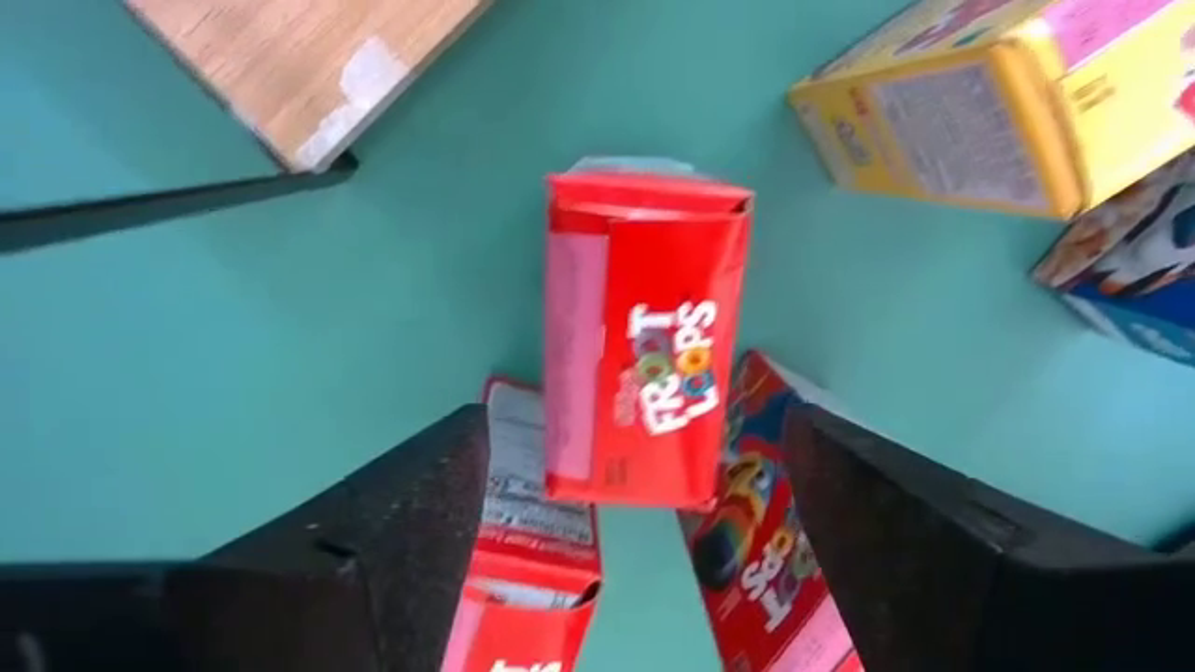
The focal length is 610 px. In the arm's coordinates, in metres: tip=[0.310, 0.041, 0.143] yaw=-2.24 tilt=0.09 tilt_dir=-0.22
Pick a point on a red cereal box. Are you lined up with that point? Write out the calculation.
Red cereal box: at (645, 333)
Where the gripper would land: (647, 382)
Error right in the picture: about -0.001 m
Error up in the picture: about 0.011 m
Picture right, in the arm's axes = (cos(yaw), sin(yaw)) = (cos(-2.24), sin(-2.24)) = (-0.620, -0.784)
Picture up, in the arm's axes = (-sin(yaw), cos(yaw)) = (0.784, -0.620)
Move = error right * picture right + error up * picture up = -0.001 * (-0.620, -0.784) + 0.011 * (0.784, -0.620) = (0.009, -0.006) m
Goal = tip + move = (0.310, 0.041) + (0.009, -0.006) = (0.319, 0.035) m
Distance to move = sqrt(0.009^2 + (-0.006)^2) = 0.011 m
Lined up (within 0.02 m)? 0.011 < 0.02, so yes
